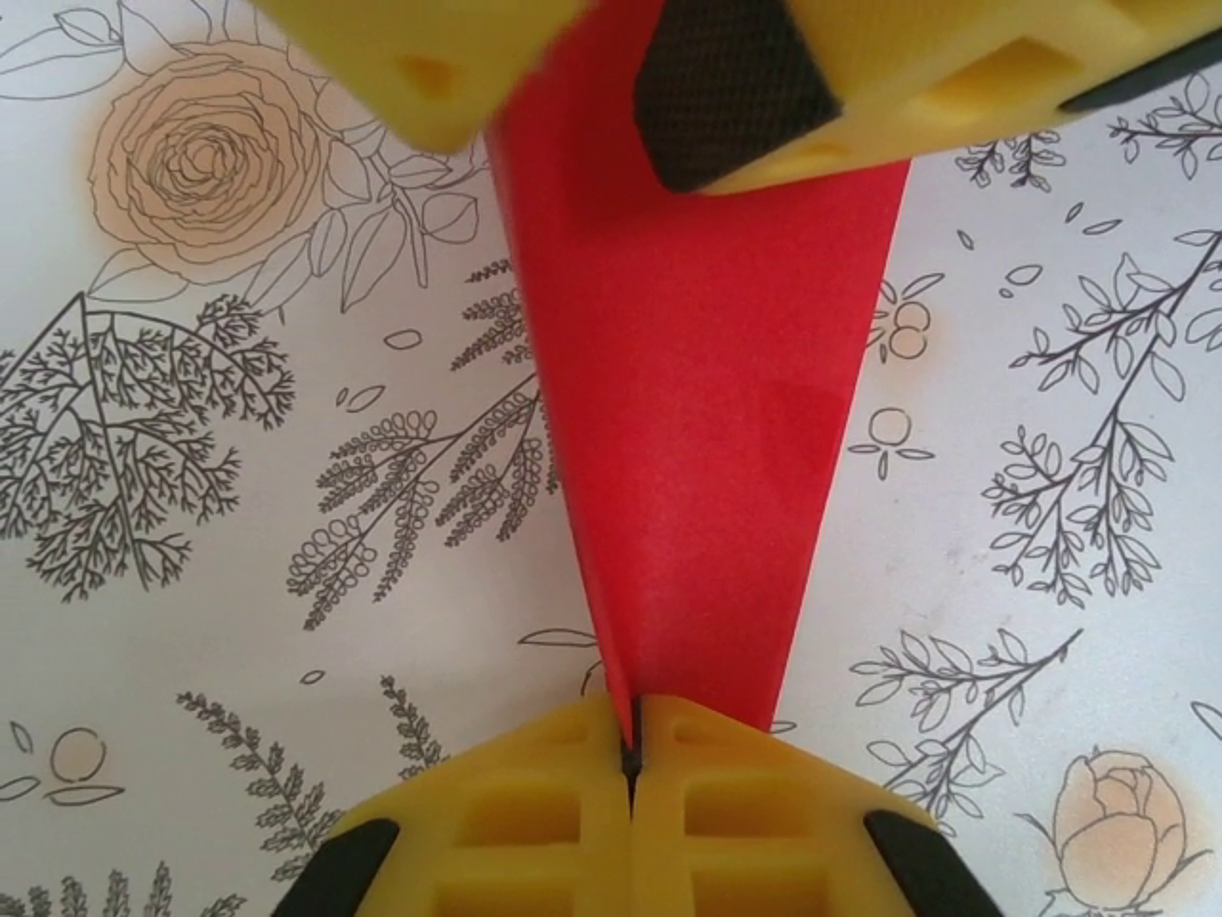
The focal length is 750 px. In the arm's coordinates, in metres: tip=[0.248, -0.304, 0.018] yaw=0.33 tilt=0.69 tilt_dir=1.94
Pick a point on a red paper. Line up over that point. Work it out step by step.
Red paper: pixel (707, 421)
Where the gripper would land: (632, 728)
Offset right in the picture ~ 0.011 m
Offset up in the picture ~ 0.039 m
Picture right, in the arm's axes = (cos(yaw), sin(yaw)) = (cos(0.33), sin(0.33)) = (0.946, 0.324)
Picture up, in the arm's axes = (-sin(yaw), cos(yaw)) = (-0.324, 0.946)
Move = offset right * picture right + offset up * picture up = 0.011 * (0.946, 0.324) + 0.039 * (-0.324, 0.946) = (-0.002, 0.040) m
Goal = tip + move = (0.248, -0.304) + (-0.002, 0.040) = (0.246, -0.264) m
Length of the move = sqrt((-0.002)**2 + 0.040**2) = 0.040 m
Lined up before the move (within 0.02 m)? 0.040 >= 0.02, so no
